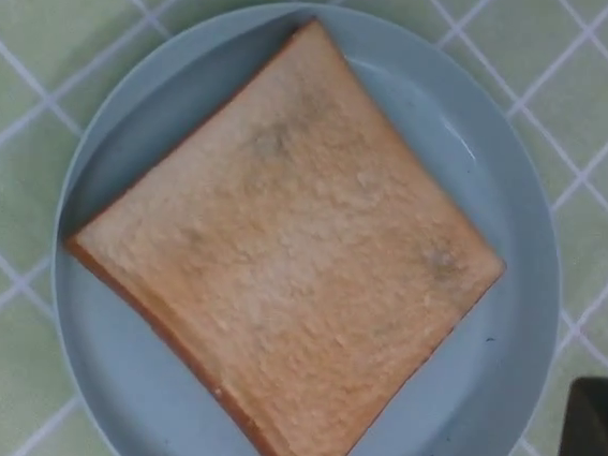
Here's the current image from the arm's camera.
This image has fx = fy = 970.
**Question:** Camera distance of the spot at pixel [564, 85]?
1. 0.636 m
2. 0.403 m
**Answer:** 2. 0.403 m

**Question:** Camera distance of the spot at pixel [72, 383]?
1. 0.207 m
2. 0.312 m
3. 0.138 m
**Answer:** 2. 0.312 m

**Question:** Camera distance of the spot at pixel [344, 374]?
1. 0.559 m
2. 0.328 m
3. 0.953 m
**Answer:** 2. 0.328 m

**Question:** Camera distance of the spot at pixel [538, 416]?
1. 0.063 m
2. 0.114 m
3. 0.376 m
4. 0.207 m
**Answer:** 3. 0.376 m

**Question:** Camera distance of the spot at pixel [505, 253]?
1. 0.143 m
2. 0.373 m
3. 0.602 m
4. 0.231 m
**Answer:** 2. 0.373 m

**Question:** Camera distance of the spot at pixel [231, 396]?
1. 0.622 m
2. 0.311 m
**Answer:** 2. 0.311 m

